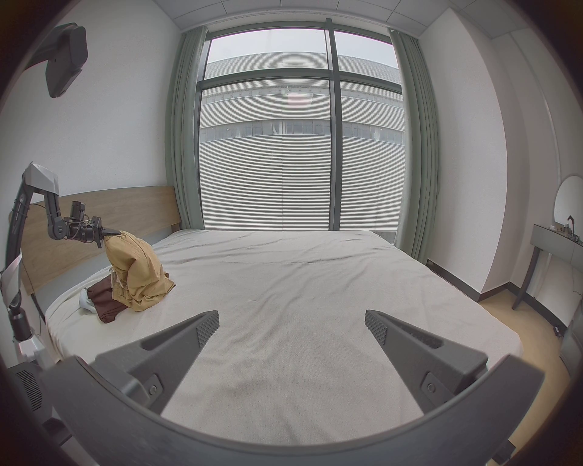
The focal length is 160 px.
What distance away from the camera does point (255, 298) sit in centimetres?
54.6

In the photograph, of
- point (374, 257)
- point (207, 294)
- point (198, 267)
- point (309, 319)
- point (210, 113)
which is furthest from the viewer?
point (210, 113)

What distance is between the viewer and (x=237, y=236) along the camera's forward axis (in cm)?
130.8

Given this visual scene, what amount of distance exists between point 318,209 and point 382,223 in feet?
2.279

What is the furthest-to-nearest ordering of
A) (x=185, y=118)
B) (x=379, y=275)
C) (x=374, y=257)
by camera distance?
1. (x=185, y=118)
2. (x=374, y=257)
3. (x=379, y=275)

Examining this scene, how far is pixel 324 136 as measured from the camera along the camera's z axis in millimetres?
1413

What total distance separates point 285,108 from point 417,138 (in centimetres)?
136.9

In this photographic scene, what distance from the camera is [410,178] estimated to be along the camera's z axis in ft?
4.134

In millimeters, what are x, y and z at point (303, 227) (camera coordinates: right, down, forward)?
(126, -66, 1639)

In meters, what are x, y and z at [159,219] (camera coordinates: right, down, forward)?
(-1.198, -0.129, 1.167)

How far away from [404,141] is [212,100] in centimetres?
209.5

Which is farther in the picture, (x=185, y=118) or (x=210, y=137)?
(x=210, y=137)

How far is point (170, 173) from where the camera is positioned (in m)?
1.317

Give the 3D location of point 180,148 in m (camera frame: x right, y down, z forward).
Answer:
(-1.086, -0.832, 1.232)

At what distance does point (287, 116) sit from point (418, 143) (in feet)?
4.433

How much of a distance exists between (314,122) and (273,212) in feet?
3.356

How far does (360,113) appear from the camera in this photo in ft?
4.090

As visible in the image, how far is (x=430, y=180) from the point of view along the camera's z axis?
1233mm

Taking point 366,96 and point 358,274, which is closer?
point 358,274

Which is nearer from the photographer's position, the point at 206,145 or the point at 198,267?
the point at 198,267

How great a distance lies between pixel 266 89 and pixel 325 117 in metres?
0.697

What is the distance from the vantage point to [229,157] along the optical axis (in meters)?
1.449

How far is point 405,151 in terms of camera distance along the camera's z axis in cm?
124.3
